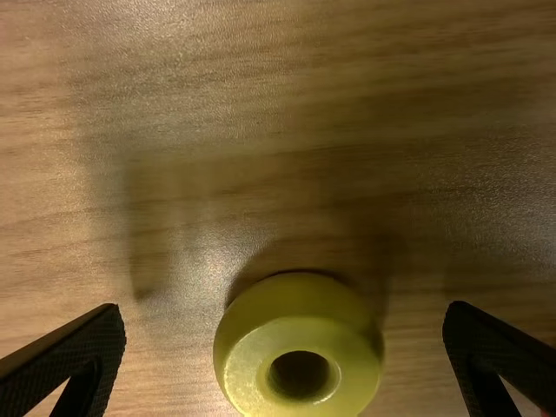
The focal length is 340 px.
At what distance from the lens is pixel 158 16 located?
73 mm

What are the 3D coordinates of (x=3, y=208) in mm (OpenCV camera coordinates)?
(-75, 0, 91)

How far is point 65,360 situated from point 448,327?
82mm

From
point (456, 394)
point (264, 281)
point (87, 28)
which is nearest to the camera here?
point (87, 28)

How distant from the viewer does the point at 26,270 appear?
99 mm

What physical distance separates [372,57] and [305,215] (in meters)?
0.042

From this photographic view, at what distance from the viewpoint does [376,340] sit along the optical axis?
0.088 metres

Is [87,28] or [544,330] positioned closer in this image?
[87,28]

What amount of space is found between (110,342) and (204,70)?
0.216 ft

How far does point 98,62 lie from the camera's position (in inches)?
3.01

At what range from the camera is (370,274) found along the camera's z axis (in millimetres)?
100

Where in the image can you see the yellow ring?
[300,351]

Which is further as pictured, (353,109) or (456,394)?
(456,394)

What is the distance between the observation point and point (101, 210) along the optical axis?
91 millimetres

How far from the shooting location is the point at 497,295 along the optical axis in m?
0.103

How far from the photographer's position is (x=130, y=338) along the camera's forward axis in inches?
4.28

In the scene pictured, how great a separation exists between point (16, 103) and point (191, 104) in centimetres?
4.2

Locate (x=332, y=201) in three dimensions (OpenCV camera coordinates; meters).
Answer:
(0.014, -0.001, 0.091)
